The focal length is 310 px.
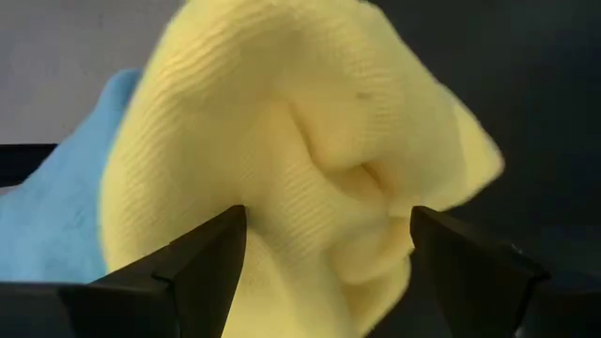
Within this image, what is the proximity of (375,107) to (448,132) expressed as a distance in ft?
0.13

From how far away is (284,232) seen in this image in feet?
0.35

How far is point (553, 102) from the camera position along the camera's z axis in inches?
6.15

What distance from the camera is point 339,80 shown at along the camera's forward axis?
0.314 feet

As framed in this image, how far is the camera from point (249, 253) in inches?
4.49

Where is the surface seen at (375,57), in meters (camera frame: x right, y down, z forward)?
(0.022, -0.035, 0.093)

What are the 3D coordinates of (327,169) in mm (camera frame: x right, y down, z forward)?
(9, -1, 110)

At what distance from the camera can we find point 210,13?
0.270ft

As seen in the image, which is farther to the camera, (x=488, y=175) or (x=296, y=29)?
(x=488, y=175)

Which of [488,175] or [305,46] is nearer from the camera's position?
[305,46]

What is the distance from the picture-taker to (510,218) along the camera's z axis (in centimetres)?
16.6

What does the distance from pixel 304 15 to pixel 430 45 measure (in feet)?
0.35

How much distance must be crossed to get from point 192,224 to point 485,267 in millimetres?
90

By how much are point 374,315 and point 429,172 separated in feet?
0.24

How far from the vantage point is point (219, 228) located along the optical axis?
0.283 feet

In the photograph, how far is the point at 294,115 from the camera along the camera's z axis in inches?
4.10

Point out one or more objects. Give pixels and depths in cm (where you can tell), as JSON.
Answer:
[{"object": "blue towel", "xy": [56, 207]}, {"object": "yellow towel", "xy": [310, 161], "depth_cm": 10.7}]
